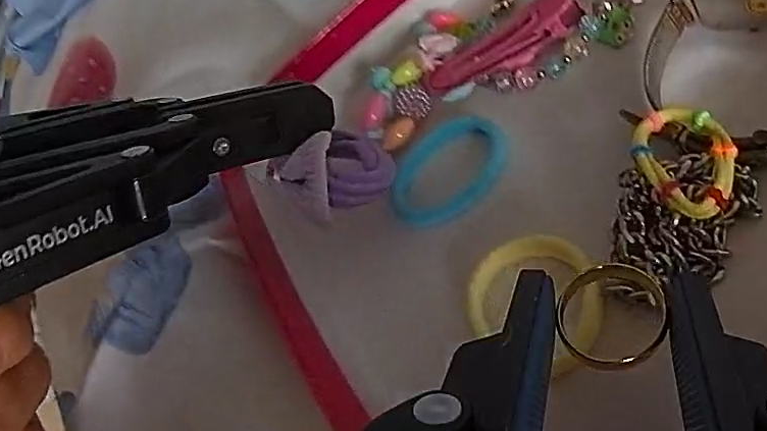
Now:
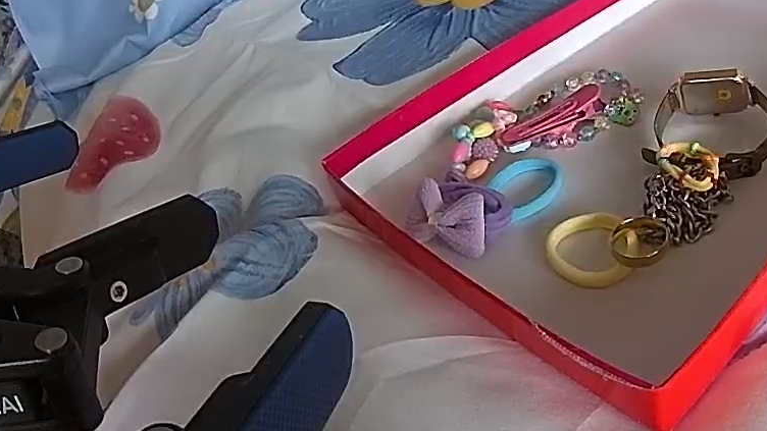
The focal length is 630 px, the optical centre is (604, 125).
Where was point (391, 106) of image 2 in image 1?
[316, 28]
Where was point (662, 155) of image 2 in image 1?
[649, 126]
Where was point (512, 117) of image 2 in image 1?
[453, 42]
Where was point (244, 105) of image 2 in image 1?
[177, 38]
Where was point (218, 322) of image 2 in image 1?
[114, 378]
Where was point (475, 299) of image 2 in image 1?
[337, 412]
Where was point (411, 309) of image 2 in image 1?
[274, 403]
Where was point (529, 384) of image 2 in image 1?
out of view
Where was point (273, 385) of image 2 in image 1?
on the gripper
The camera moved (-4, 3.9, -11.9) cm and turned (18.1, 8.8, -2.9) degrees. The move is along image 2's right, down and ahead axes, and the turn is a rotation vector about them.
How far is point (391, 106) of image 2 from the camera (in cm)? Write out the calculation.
In image 1: (316, 28)
Lens distortion: too large to triangulate
Estimated depth: about 35.6 cm
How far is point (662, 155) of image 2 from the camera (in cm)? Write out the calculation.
In image 1: (649, 126)
Lens distortion: small
With the camera's turn undone = (649, 126) rotated by (-18.1, -8.8, 2.9) degrees = (546, 332)
Parallax in y = 332 - 155 = 177 px
Pixels from centre = 332 - 125 = 207 px
Depth = (focal length * move down - pixels from centre * move ahead) / parallax = (630 * 3.9 - 207 * (-11.9)) / 177 = (2457 - (-2463.3)) / 177 = 4920.3 / 177 = 27.8 cm
